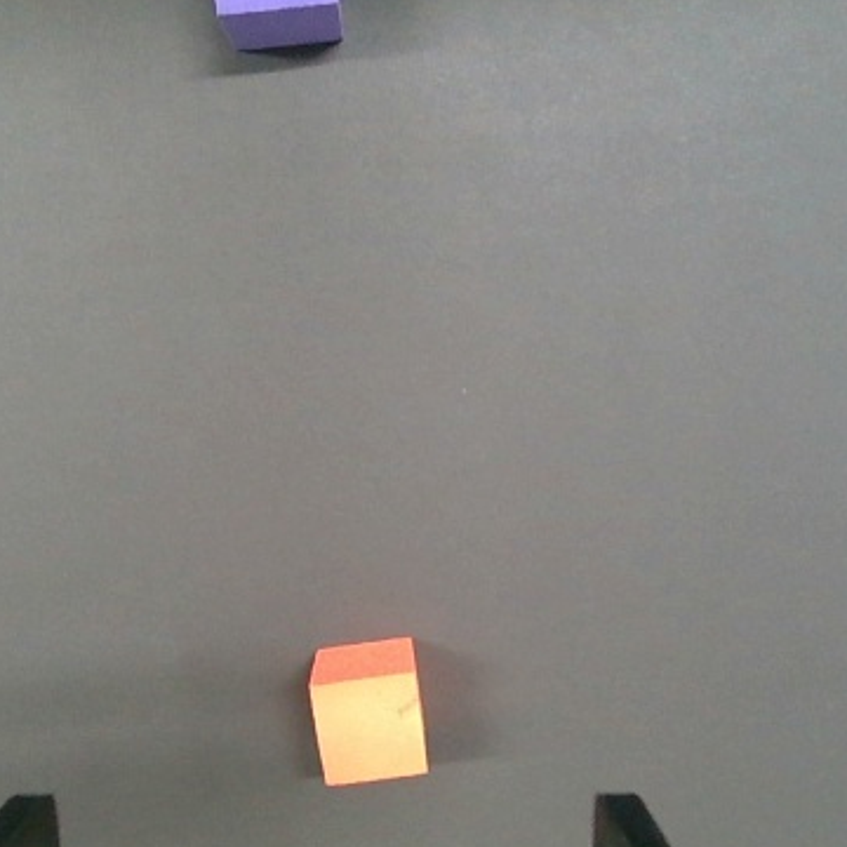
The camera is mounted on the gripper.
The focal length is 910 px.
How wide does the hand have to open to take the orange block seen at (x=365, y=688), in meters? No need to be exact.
0.06
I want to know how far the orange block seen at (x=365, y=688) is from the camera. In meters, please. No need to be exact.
0.52
